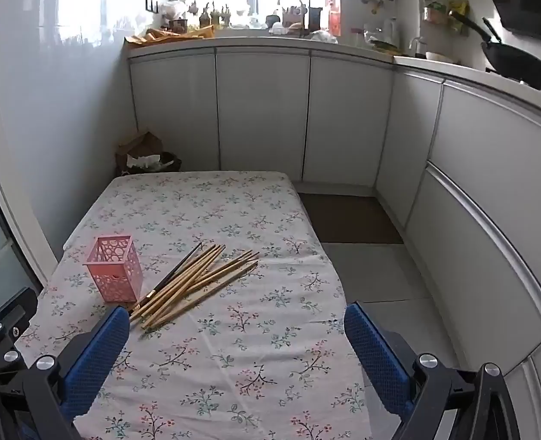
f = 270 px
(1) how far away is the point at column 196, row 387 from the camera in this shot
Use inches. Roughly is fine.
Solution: ~12 in
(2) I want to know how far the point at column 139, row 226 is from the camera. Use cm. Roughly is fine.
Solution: ~59 cm
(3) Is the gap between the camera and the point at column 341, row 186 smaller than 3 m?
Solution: yes
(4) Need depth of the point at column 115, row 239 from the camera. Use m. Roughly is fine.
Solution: ~0.41 m
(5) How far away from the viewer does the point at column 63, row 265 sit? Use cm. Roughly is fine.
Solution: ~44 cm
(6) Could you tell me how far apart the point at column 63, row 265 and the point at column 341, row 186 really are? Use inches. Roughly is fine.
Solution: ~49 in
